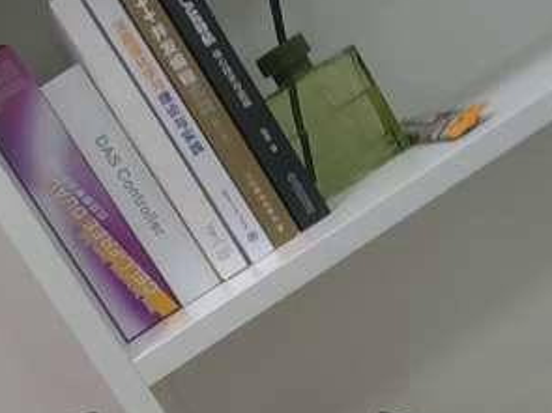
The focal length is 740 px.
In terms of distance from the camera, does the spot at <444, 215> exceed the spot at <438, 182>? Yes or no?
Yes.
What's the distance to the spot at <298, 346> from the camera position?
About 68.8 centimetres.
Tell me how much more distant the spot at <377, 352> is than the spot at <362, 128>.
About 13.8 centimetres.
Estimate the camera's range to the spot at <81, 170>.
About 46.6 centimetres.
Depth reading at the spot at <98, 275>?
About 46.8 centimetres.
